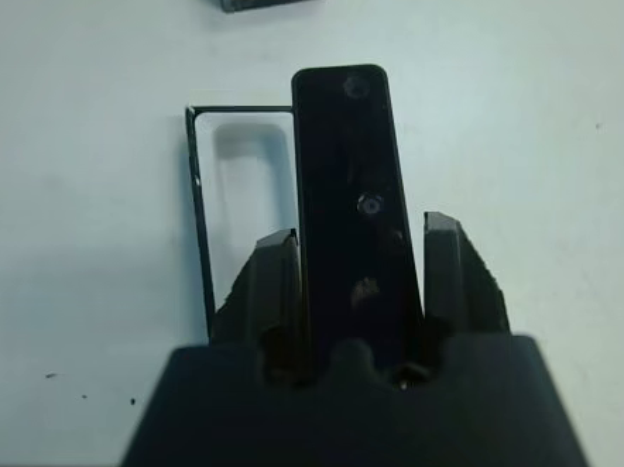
How far is point (x=617, y=33) from where the picture was taken? Tell me briefly.
Point (x=617, y=33) is at a depth of 0.26 metres.
For this image, is point (x=542, y=48) less than 0.1 metres away from the camera?
no
So how far away from us is point (x=606, y=246) in this picture? Tell me briefly.
Looking through the camera, point (x=606, y=246) is about 0.23 metres away.
what's the real distance point (x=606, y=246) to point (x=542, y=48)
Tell me briefly.
In the real scene, point (x=606, y=246) and point (x=542, y=48) are separated by 0.13 metres, point to point.
